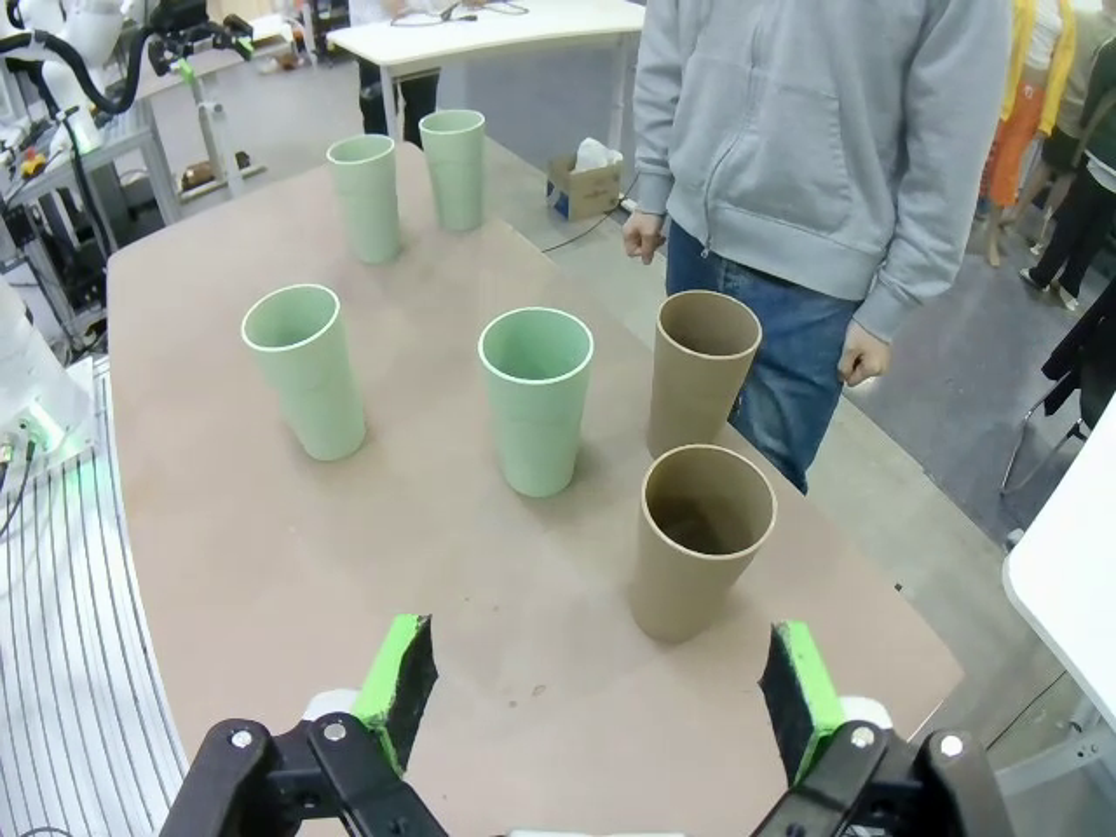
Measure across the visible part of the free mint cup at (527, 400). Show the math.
Real span ≈ 7.5 cm
Opposite edges: (488, 394), (583, 409)
Span in pixels = √((583 − 488)² + (409 − 394)²) = 96 px
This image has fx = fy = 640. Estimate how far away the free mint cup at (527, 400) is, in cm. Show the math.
Depth = focal length × real span / span in pixels = 640 × 7.5 / 96 = 50.0 cm
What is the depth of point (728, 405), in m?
0.540
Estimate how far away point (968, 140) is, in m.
0.509
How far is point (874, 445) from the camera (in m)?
1.611
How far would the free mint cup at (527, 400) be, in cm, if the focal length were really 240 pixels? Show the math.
Depth = focal length × real span / span in pixels = 240 × 7.5 / 96 = 18.8 cm
